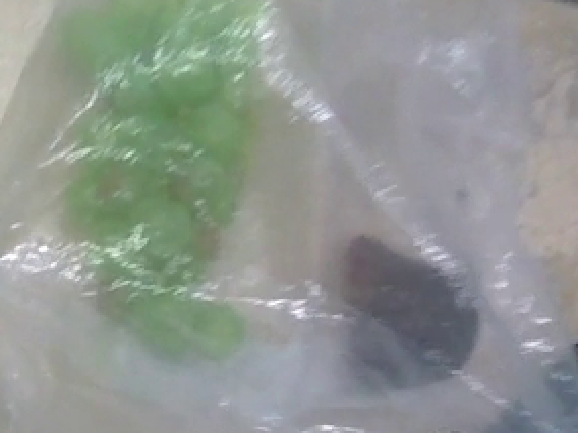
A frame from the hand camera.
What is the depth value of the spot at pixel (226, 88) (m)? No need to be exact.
0.31 m

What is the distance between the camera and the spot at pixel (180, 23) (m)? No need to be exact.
0.31 m

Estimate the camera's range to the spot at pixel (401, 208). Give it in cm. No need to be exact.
34 cm

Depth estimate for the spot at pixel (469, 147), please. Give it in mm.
365 mm

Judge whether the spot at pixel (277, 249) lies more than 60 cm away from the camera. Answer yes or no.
No

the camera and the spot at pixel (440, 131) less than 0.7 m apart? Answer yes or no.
Yes

